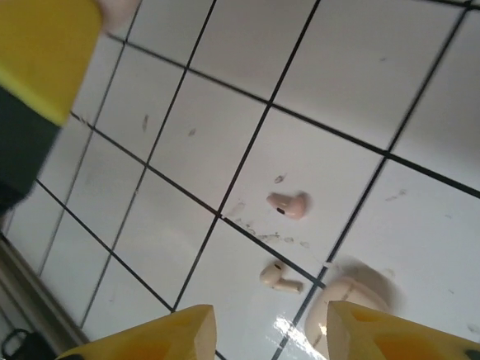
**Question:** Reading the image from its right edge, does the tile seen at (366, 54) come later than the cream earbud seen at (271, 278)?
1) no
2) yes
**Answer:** 1

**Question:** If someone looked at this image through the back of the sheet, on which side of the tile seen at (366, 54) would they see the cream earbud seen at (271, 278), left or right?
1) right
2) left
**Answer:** 1

